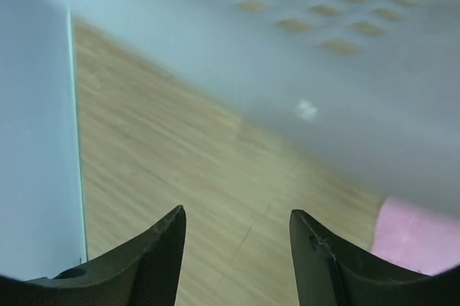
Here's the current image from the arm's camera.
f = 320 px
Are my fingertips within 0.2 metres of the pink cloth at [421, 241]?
yes
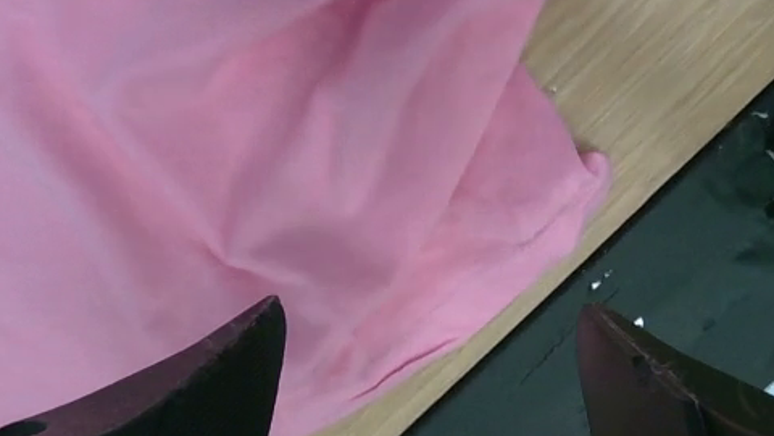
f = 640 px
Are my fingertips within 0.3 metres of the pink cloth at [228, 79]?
yes
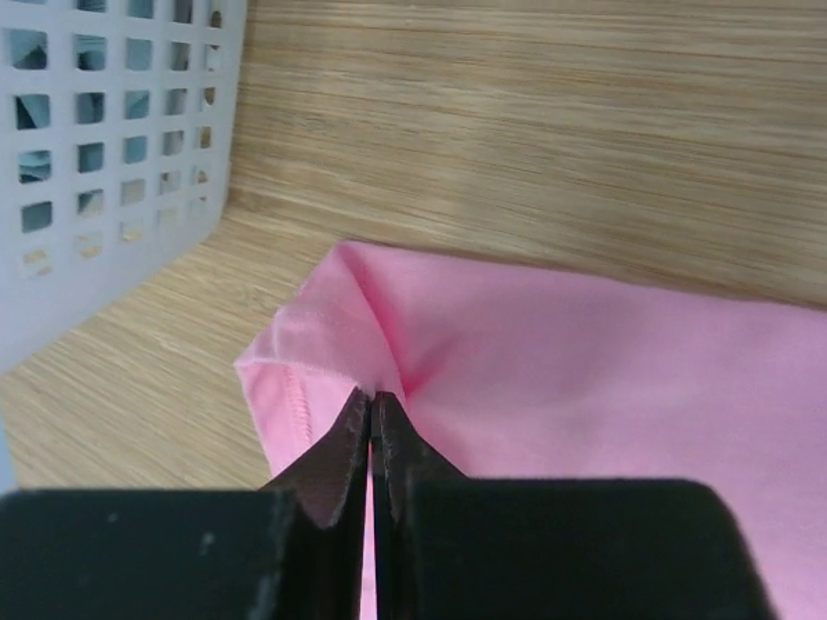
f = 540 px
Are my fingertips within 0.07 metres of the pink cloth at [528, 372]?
yes
